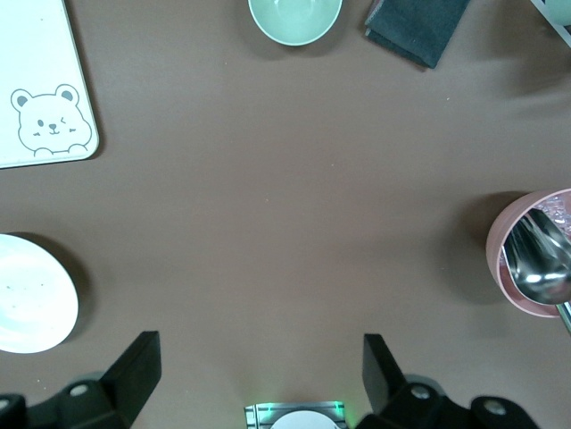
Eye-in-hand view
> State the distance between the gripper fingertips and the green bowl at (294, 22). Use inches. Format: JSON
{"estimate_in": 17.7}
